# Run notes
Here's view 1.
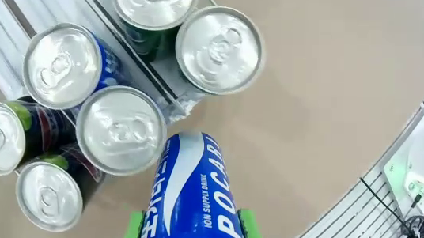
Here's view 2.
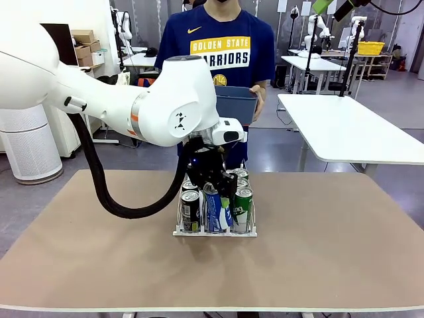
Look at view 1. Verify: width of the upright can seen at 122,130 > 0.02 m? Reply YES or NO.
YES.
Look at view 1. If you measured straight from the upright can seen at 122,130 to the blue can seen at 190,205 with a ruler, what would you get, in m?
Around 0.065 m.
